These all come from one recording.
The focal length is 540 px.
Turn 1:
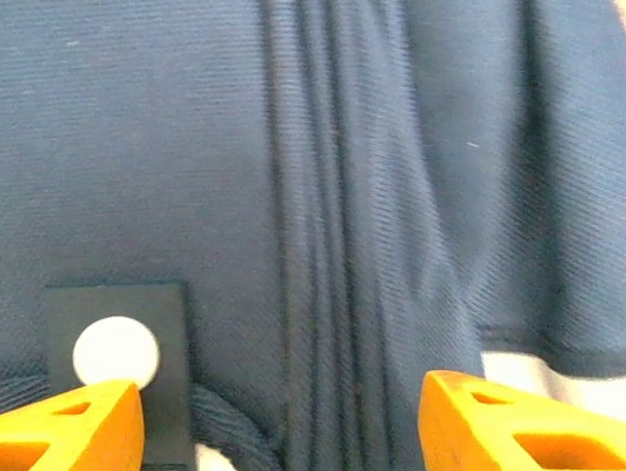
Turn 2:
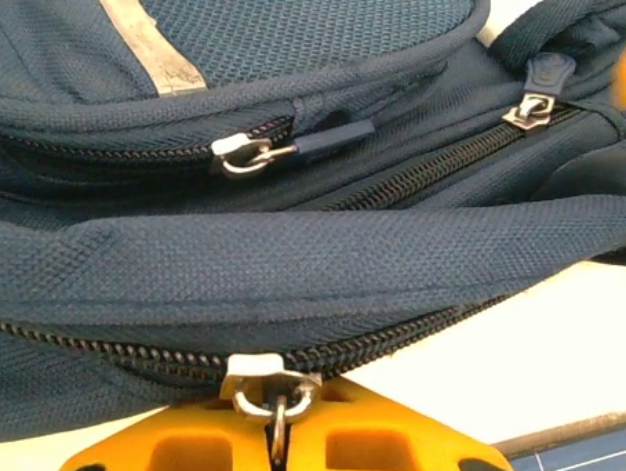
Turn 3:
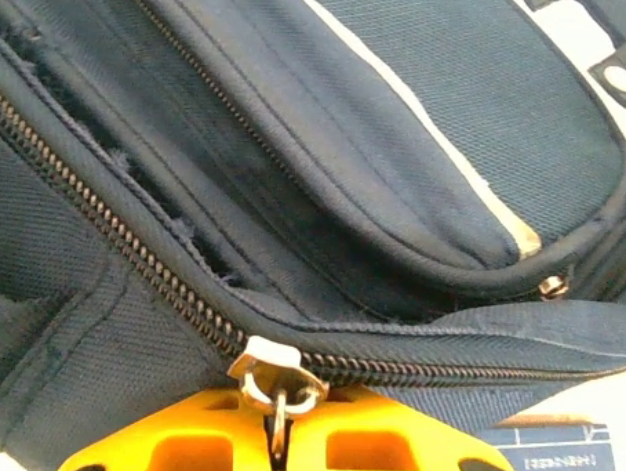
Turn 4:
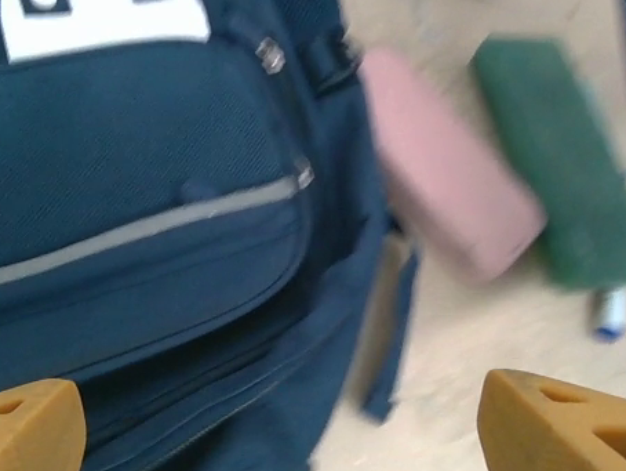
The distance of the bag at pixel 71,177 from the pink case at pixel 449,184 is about 22cm.
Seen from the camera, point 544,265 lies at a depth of 38cm.
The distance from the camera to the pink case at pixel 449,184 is 34cm.
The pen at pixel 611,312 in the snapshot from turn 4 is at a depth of 37cm.
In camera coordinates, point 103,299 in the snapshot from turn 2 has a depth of 7cm.
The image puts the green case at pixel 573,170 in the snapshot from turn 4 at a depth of 37cm.
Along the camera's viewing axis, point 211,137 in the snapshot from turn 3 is 12cm out.
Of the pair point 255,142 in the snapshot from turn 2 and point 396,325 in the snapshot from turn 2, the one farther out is point 255,142 in the snapshot from turn 2.
